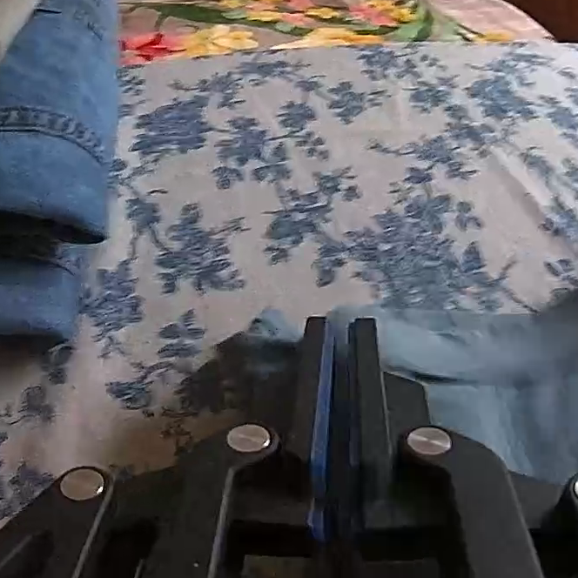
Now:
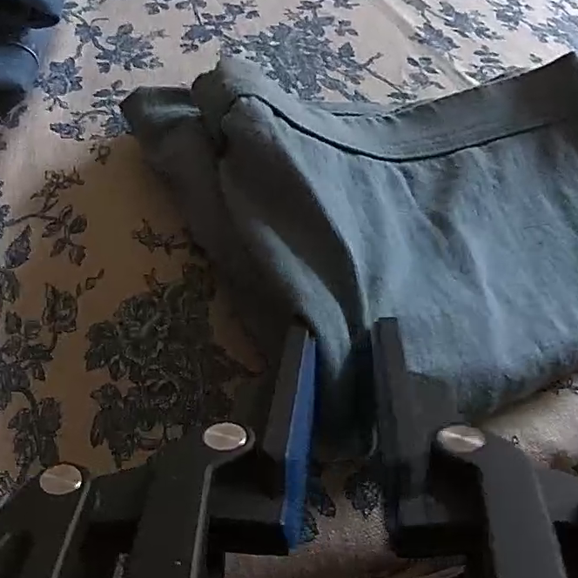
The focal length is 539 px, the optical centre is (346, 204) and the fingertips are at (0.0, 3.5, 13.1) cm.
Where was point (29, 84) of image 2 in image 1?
[71, 319]
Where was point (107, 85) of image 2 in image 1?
[176, 318]
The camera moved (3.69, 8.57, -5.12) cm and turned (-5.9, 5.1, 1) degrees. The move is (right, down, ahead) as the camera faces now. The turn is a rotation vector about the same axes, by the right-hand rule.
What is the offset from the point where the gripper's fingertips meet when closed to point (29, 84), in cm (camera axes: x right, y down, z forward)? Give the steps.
Match in image 1: (71, 319)
Lens distortion: too large to triangulate
Depth ≈ 22.4 cm
Right of the camera ≈ -15.4 cm
Down from the camera ≈ -5.9 cm
From the fingertips = (right, down, depth) - fingertips = (-15.4, -5.9, 22.4) - (0.0, 3.5, 13.1) = (-15.4, -9.4, 9.3) cm
Between the fingers? no
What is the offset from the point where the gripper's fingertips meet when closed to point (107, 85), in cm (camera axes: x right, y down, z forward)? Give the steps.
Match in image 1: (176, 318)
Lens distortion: too large to triangulate
Depth ≈ 25.0 cm
Right of the camera ≈ -12.1 cm
Down from the camera ≈ -6.0 cm
From the fingertips = (right, down, depth) - fingertips = (-12.1, -6.0, 25.0) - (0.0, 3.5, 13.1) = (-12.1, -9.5, 11.9) cm
Between the fingers? no
